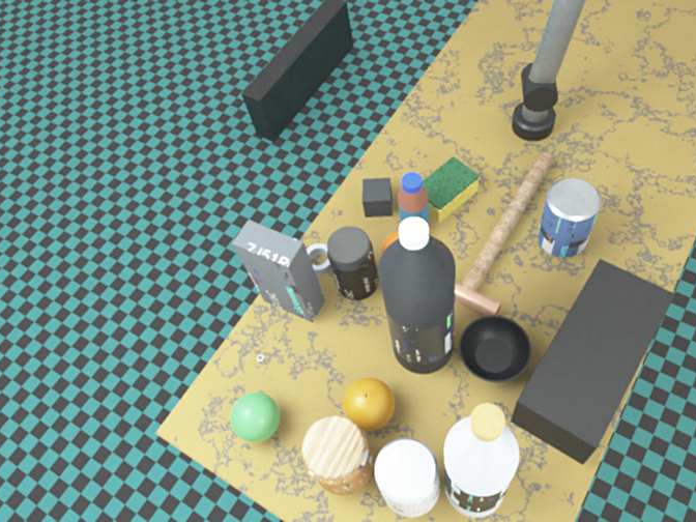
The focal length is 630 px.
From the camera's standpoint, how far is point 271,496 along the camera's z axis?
0.833 m

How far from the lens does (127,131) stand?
7.482ft

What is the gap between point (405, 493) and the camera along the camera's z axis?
70.7 cm

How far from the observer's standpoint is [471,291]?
36.01 inches

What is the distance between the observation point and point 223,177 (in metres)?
2.112

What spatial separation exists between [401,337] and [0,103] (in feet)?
7.447

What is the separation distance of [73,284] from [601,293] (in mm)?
1658

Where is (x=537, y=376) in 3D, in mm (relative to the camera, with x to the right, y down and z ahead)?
(235, 144, 773)

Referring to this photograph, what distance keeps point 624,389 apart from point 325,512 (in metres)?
0.405

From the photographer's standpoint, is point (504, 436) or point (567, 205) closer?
point (504, 436)

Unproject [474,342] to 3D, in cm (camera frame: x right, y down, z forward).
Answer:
(18.2, 11.6, 89.3)

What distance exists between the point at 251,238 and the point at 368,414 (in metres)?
0.276

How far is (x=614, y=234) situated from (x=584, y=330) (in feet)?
0.776

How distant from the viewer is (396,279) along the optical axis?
684 millimetres

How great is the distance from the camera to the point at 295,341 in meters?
0.941

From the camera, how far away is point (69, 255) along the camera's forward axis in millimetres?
2034

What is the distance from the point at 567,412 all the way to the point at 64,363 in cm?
154.2

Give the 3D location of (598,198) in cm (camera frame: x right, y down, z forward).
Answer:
(35.0, -8.8, 86.6)

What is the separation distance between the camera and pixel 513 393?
85.7 cm
